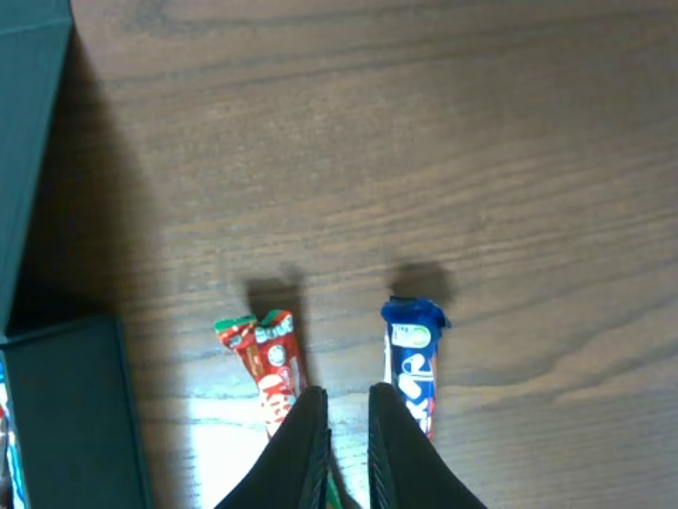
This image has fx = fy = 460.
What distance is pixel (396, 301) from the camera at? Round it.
Roughly 0.23 meters from the viewpoint.
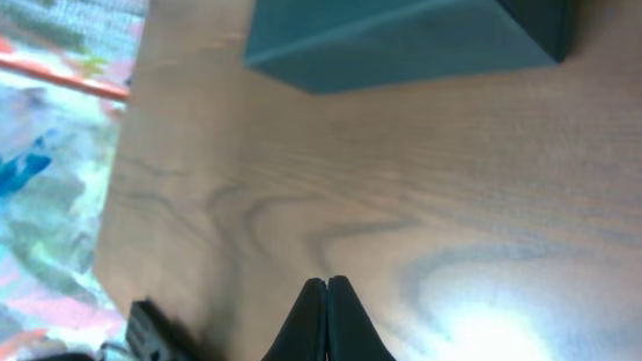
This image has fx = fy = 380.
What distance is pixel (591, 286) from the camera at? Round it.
Roughly 0.18 meters from the viewpoint.
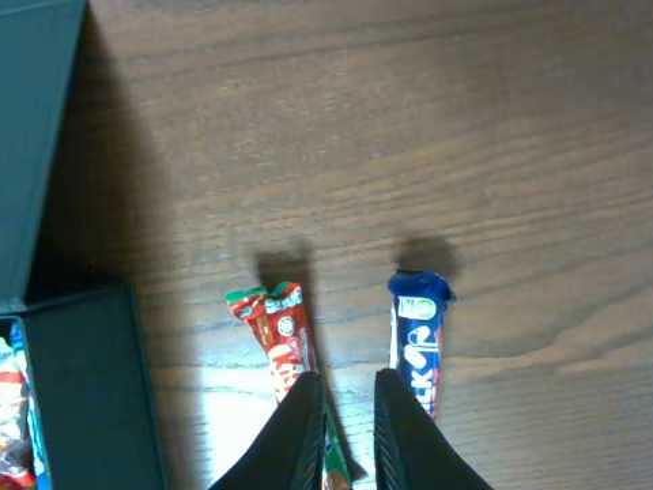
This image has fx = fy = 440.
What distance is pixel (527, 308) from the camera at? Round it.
Roughly 0.24 meters from the viewpoint.
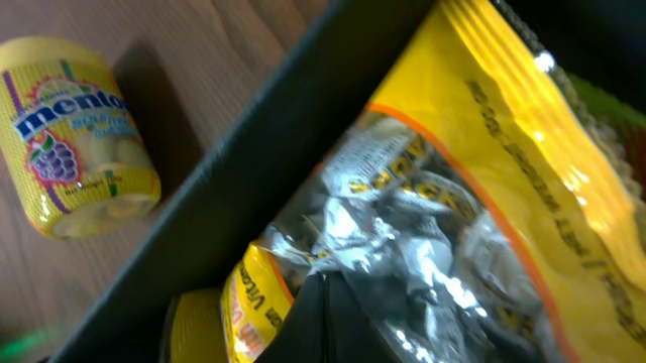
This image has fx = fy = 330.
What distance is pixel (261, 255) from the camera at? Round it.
Roughly 0.10 meters from the viewpoint.
